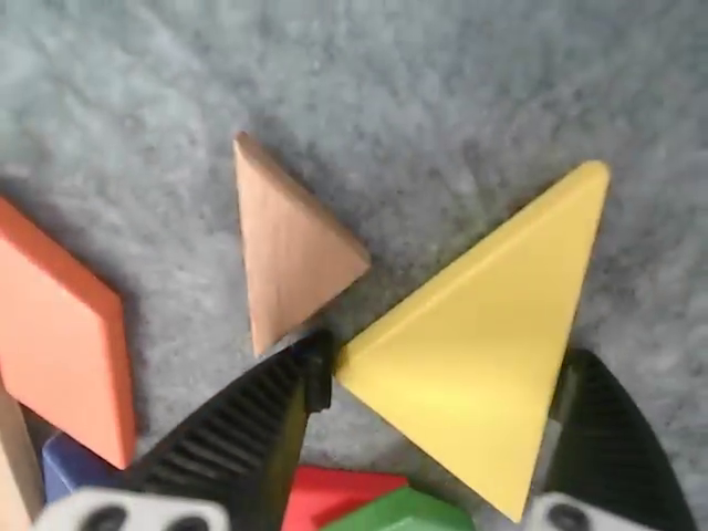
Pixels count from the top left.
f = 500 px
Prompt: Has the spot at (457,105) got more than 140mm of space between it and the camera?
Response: No

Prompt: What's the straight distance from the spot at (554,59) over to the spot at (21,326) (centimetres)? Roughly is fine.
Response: 12

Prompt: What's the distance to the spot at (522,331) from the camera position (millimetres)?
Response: 103

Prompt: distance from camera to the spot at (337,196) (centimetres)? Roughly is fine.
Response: 10

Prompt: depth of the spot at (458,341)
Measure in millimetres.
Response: 107

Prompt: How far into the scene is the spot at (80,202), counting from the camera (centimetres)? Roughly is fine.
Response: 11

